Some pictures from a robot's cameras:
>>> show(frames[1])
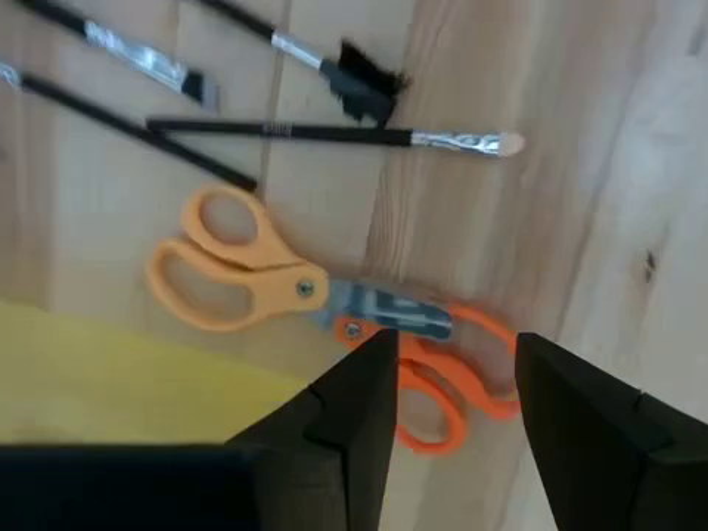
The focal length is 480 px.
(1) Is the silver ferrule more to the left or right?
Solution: right
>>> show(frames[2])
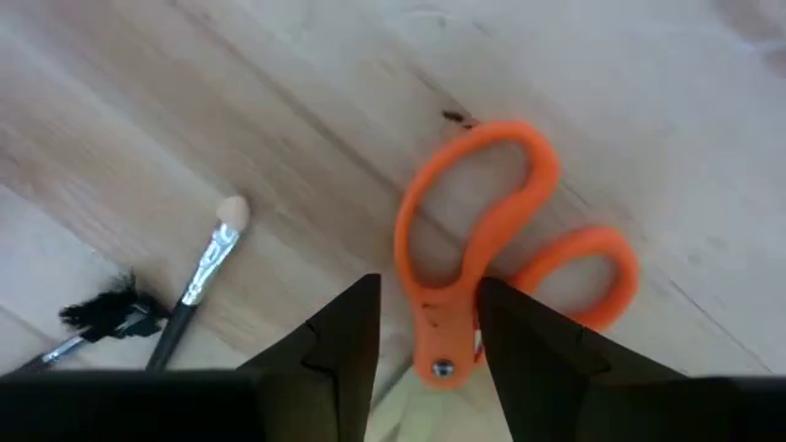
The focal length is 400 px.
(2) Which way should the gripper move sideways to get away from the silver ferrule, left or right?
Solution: right
